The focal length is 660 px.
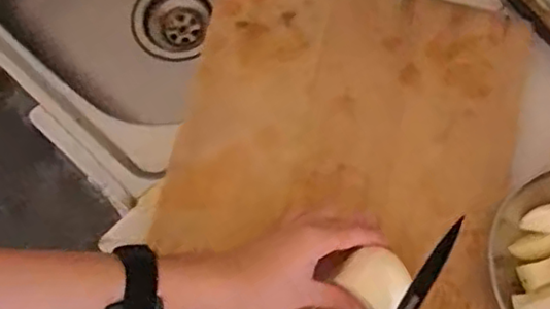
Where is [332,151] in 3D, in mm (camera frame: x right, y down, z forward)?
(48, -2, 553)

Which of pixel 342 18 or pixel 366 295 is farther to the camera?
pixel 342 18

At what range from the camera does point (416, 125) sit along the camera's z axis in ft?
1.845

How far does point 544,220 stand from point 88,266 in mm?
339

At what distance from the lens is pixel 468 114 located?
564 millimetres

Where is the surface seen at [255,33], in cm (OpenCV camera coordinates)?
(-1.6, -10.5, 58.4)

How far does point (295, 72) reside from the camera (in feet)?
1.892

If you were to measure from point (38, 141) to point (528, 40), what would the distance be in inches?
42.80

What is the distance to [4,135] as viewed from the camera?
55.68 inches

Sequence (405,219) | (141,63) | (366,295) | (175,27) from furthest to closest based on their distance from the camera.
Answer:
(141,63), (175,27), (405,219), (366,295)

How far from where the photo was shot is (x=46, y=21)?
35.69 inches

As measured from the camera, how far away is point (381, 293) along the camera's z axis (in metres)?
0.464

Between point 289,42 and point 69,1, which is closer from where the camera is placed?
point 289,42

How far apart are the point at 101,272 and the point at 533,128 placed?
0.372 meters

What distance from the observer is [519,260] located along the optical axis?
1.668 ft

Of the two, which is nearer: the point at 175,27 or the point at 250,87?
the point at 250,87

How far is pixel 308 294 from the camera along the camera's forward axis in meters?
0.465

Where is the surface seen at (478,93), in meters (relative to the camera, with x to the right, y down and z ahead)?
(0.178, -0.053, 0.570)

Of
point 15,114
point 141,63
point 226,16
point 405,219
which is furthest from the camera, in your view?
point 15,114

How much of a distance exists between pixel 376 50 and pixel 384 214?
0.486 ft

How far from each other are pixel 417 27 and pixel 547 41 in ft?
0.385

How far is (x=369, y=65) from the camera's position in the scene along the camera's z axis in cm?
57.8

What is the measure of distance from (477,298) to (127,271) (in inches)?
10.90
